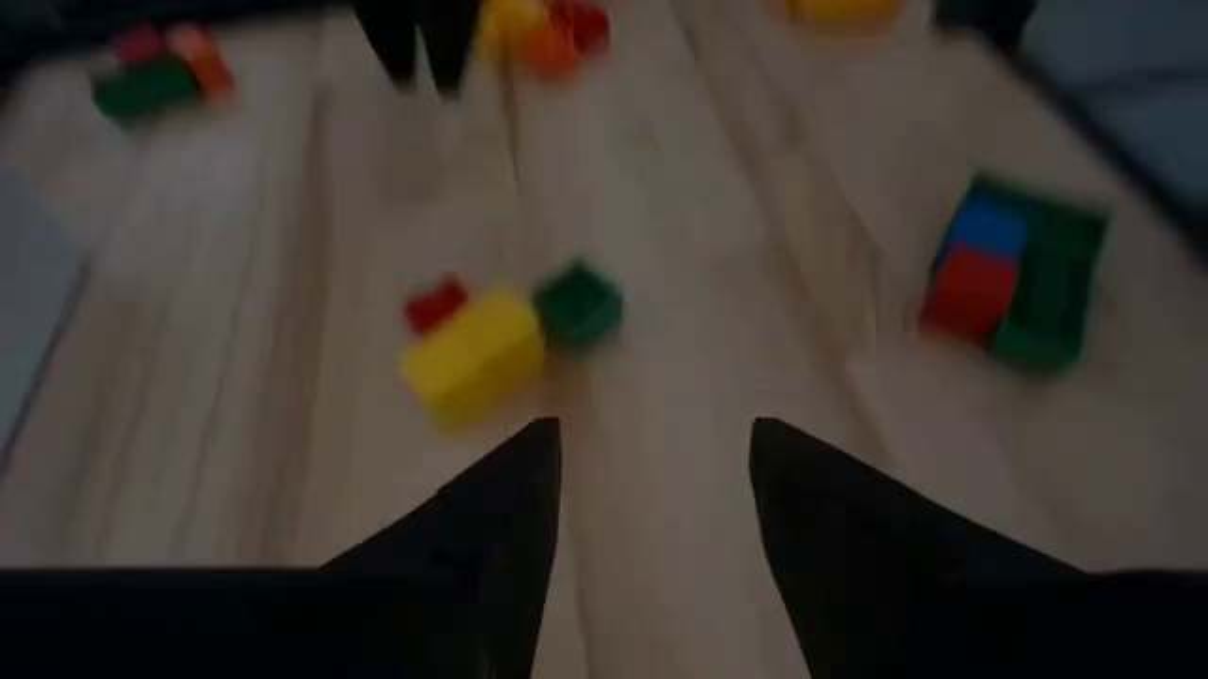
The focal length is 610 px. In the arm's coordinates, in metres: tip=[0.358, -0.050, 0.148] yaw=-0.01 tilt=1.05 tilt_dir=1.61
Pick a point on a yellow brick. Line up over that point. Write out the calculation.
Yellow brick: pixel (470, 351)
Going straight down, the gripper lands at: (669, 656)
Gap right in the picture ≈ -0.079 m
Gap up in the picture ≈ 0.115 m
Picture right, in the arm's axes = (cos(yaw), sin(yaw)) = (cos(-0.01), sin(-0.01)) = (1.000, -0.010)
Picture up, in the arm's axes = (-sin(yaw), cos(yaw)) = (0.010, 1.000)
Move = gap right × picture right + gap up × picture up = -0.079 × (1.000, -0.010) + 0.115 × (0.010, 1.000) = (-0.078, 0.116) m
Goal = tip + move = (0.358, -0.050) + (-0.078, 0.116) = (0.280, 0.066) m
Distance to move = √((-0.078)² + 0.116²) = 0.140 m
Lined up before moving (within 0.02 m)? 0.140 ≥ 0.02, so no
